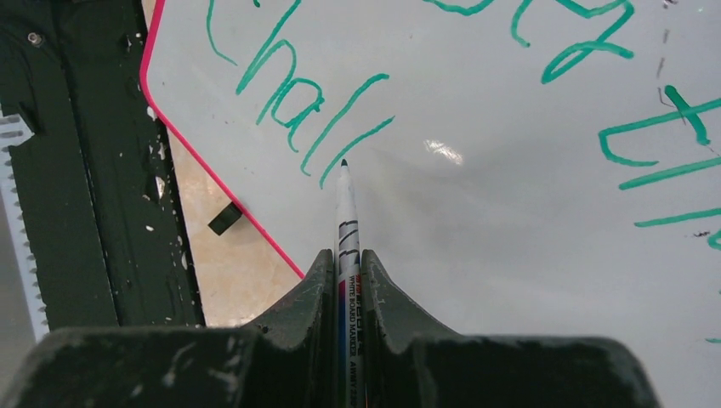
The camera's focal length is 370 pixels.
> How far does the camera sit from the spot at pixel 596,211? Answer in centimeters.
Roughly 16.0 centimeters.
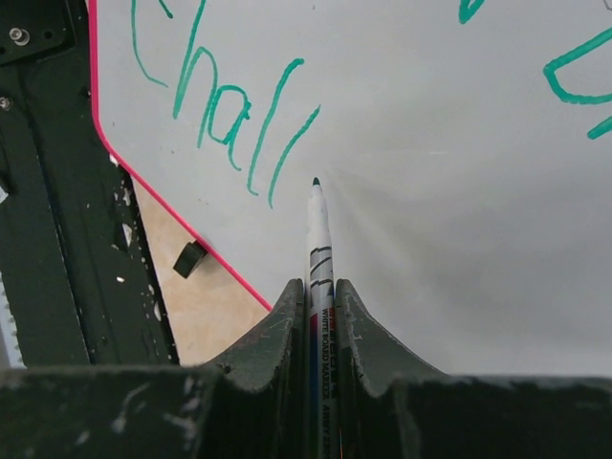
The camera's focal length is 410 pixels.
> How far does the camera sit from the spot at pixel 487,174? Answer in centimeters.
Roughly 15.0 centimeters.
